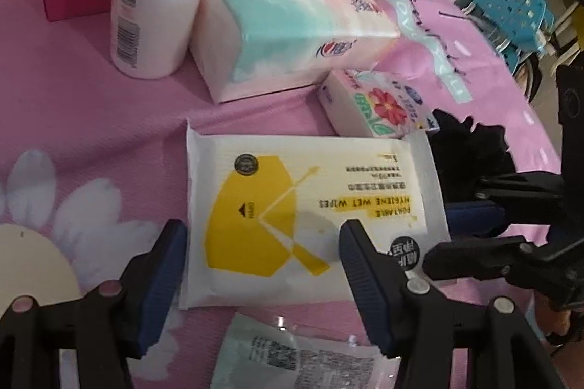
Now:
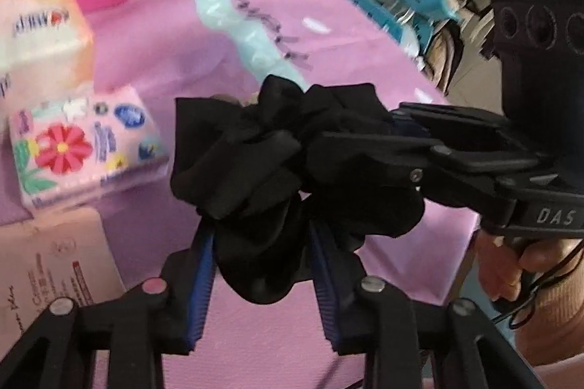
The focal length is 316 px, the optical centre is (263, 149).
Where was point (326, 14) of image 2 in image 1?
[466, 39]
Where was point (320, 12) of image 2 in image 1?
[462, 37]
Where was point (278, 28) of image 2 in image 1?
[446, 48]
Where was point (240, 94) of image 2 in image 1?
[440, 95]
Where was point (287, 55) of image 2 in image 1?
[455, 70]
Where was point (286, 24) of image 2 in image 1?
[448, 44]
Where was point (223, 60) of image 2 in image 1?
[427, 67]
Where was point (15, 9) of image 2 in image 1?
out of view
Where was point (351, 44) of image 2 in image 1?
[484, 68]
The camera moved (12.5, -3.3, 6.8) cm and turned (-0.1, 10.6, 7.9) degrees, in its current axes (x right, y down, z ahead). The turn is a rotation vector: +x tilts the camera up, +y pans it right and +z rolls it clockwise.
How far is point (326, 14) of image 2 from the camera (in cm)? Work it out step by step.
Match in image 1: (466, 39)
Lens distortion: too large to triangulate
Depth ≈ 36.3 cm
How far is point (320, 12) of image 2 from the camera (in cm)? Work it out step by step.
Match in image 1: (462, 37)
Lens distortion: too large to triangulate
Depth ≈ 35.9 cm
